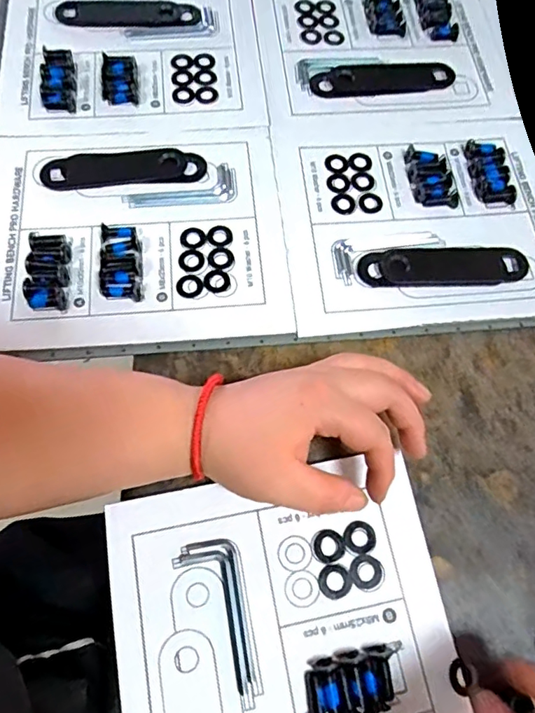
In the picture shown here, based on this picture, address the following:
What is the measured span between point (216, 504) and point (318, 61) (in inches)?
15.74

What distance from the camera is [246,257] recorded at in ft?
1.305

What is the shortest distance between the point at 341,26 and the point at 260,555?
47.4 cm

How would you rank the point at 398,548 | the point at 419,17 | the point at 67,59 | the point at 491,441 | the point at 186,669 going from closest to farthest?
the point at 186,669 → the point at 398,548 → the point at 491,441 → the point at 67,59 → the point at 419,17

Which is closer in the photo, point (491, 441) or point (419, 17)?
point (491, 441)

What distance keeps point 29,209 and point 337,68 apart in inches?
11.58

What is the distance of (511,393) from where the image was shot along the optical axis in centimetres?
37.7

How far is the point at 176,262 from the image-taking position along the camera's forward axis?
39.4 cm

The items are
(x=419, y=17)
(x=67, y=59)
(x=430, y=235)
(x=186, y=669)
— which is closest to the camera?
(x=186, y=669)

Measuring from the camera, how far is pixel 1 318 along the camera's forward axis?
37.0 cm

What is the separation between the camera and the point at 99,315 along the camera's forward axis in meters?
0.376

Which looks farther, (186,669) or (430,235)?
(430,235)

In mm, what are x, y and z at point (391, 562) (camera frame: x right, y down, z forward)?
(76, 126, 324)

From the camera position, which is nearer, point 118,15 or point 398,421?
point 398,421

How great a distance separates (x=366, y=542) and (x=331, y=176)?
28.3cm

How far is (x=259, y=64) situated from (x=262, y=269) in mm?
211

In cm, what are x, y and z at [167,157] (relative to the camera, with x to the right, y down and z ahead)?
(-8.1, -16.1, 42.9)

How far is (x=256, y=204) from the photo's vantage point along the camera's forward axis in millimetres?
416

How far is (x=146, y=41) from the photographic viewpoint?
0.481 metres

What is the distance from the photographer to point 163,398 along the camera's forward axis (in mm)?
307

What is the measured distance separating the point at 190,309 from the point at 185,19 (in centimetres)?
30.0

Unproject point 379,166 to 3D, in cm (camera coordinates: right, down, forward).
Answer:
(9.3, -15.8, 44.0)

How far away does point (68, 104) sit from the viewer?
44.7 centimetres
